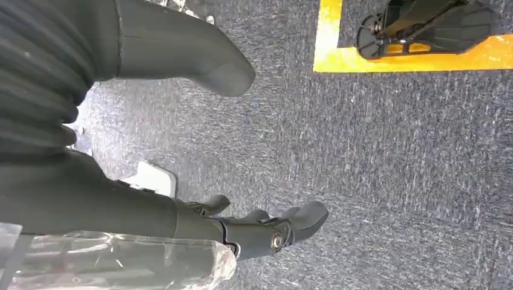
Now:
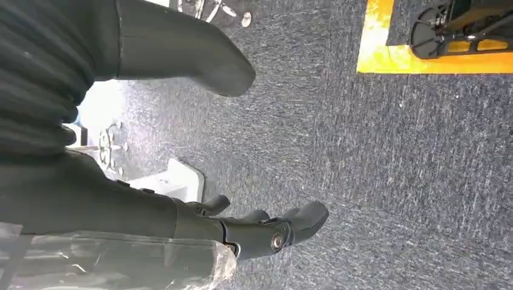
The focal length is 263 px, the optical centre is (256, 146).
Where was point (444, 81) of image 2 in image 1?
[386, 78]
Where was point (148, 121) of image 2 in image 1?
[114, 126]
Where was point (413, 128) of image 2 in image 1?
[363, 120]
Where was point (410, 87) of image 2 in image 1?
[359, 84]
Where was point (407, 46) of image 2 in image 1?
[354, 48]
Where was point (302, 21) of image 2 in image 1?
[262, 25]
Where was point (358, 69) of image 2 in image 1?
[314, 69]
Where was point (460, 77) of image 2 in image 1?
[398, 74]
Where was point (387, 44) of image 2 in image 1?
[338, 46]
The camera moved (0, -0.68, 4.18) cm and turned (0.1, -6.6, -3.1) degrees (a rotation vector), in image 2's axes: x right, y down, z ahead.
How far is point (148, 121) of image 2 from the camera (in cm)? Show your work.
Same point in image 1: (114, 126)
Lens distortion: small
Corrected for the turn = (114, 126) rotated by (-0.1, 6.6, 3.1) degrees = (152, 121)
Disparity in x = 152 - 148 = 4 px, too small to triangulate
Depth ≈ 129.8 cm
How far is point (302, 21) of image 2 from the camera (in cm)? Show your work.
Same point in image 1: (262, 25)
Lens distortion: small
Corrected for the turn = (262, 25) rotated by (-0.1, 6.6, 3.1) degrees = (299, 26)
Disparity in y = 26 - 21 = 5 px, too small to triangulate
Depth ≈ 67.2 cm
